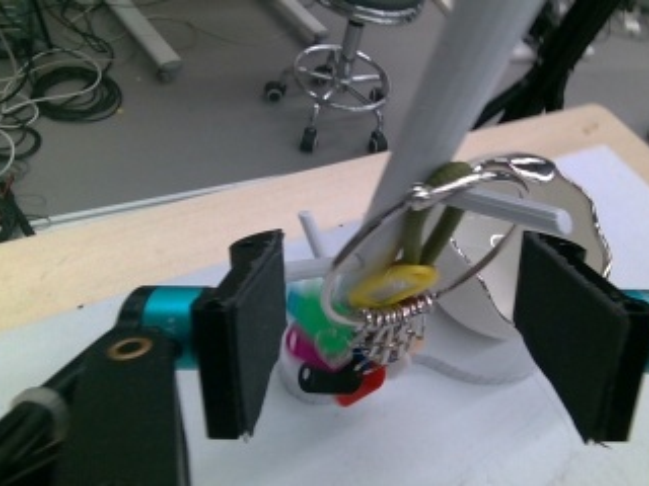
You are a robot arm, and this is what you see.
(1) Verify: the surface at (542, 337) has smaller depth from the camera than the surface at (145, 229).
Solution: Yes
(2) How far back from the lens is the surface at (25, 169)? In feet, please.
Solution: 4 feet
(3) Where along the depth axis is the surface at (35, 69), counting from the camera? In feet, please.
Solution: 4 feet
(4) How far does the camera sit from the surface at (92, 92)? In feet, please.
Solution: 4 feet
